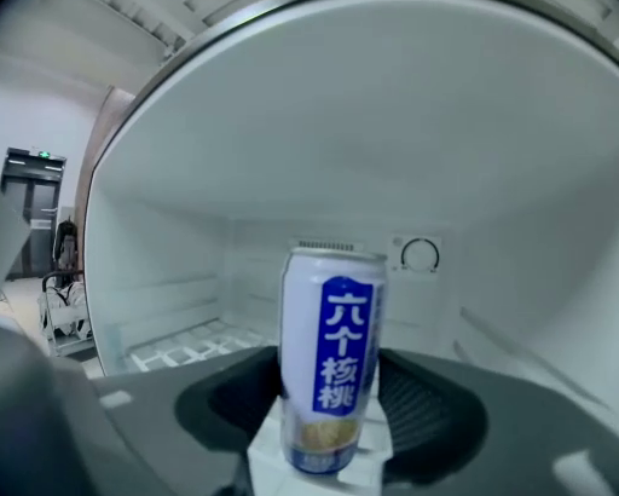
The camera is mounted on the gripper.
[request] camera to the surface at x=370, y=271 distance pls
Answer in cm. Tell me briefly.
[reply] 6.9 cm, roughly.
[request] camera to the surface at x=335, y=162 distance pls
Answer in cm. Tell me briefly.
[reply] 10.1 cm, roughly.
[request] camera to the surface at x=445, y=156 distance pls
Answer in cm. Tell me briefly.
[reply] 6.9 cm, roughly.
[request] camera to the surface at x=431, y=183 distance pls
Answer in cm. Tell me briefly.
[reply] 9.7 cm, roughly.
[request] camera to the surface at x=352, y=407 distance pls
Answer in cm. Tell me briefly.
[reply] 6.6 cm, roughly.
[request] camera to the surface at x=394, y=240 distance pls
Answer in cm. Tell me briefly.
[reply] 20.5 cm, roughly.
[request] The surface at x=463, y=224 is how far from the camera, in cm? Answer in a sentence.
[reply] The depth is 14.9 cm.
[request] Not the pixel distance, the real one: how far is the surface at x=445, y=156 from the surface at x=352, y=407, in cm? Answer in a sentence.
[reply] It's about 12.8 cm.
